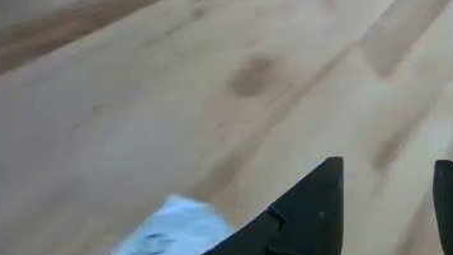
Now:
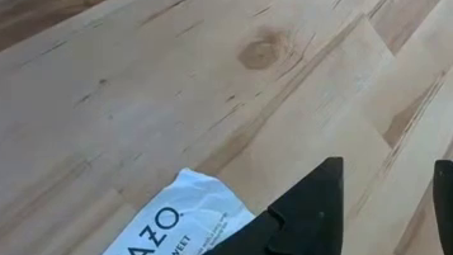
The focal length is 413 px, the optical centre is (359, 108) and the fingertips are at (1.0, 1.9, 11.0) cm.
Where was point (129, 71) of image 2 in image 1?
[124, 97]
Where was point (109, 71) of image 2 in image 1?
[105, 98]
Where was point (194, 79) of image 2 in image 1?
[186, 106]
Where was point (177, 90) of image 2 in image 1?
[169, 117]
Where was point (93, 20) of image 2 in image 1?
[90, 47]
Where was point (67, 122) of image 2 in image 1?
[61, 147]
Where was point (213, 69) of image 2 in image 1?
[205, 96]
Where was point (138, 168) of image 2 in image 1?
[129, 193]
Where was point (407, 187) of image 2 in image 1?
[396, 214]
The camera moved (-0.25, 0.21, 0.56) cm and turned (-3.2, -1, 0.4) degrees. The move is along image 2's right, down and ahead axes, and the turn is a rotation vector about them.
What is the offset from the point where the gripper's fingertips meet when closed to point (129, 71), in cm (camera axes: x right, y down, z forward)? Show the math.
In image 1: (124, 97)
Lens distortion: small
With the camera's turn undone = (124, 97) rotated by (3.2, 1, -0.4) degrees = (133, 76)
Parallax in y = 76 - 71 = 5 px, too small to triangulate
Estimated depth ≈ 19.7 cm
Right of the camera = (x - centre x) × depth / focal length = (129 - 359) × 19.7 / 413 = -11.0 cm
Down from the camera = (y - centre y) × depth / focal length = (71 - 108) × 19.7 / 413 = -1.8 cm
Offset = (right, down, depth) - fingertips = (-11.0, -1.8, 19.7) - (1.0, 1.9, 11.0) = (-12.0, -3.7, 8.7) cm
Between the fingers? no
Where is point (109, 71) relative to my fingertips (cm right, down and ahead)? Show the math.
In image 1: (105, 98)
Lens distortion: small
With the camera's turn undone = (105, 98) rotated by (3.2, 1, -0.4) degrees = (114, 77)
Parallax in y = 77 - 71 = 6 px, too small to triangulate
Estimated depth ≈ 19.1 cm
Right of the camera = (x - centre x) × depth / focal length = (109 - 359) × 19.1 / 413 = -11.6 cm
Down from the camera = (y - centre y) × depth / focal length = (71 - 108) × 19.1 / 413 = -1.7 cm
Offset = (right, down, depth) - fingertips = (-11.6, -1.7, 19.1) - (1.0, 1.9, 11.0) = (-12.6, -3.6, 8.1) cm
Between the fingers? no
